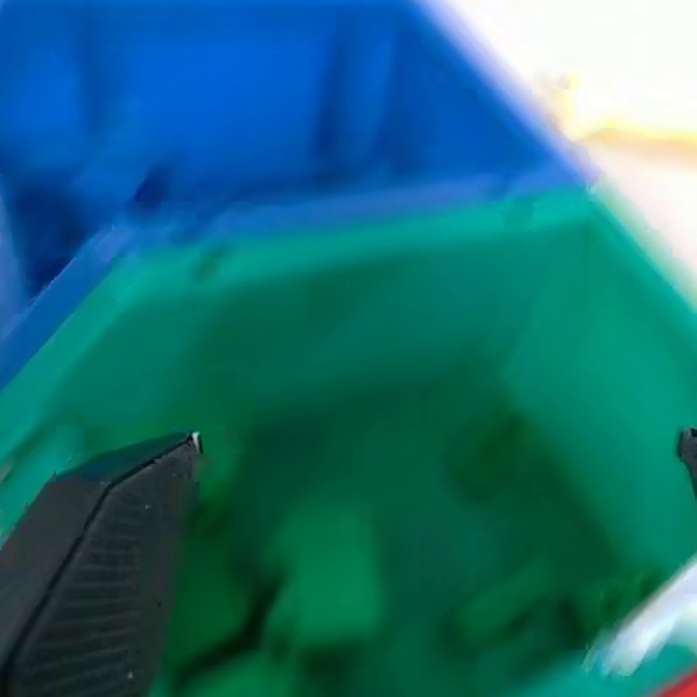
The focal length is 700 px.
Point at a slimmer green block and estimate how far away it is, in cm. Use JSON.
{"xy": [328, 608], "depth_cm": 16.5}
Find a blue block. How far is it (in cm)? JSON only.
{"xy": [98, 121], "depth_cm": 22.7}
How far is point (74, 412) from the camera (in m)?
0.151
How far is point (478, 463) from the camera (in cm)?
22.3
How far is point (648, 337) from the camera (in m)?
0.200
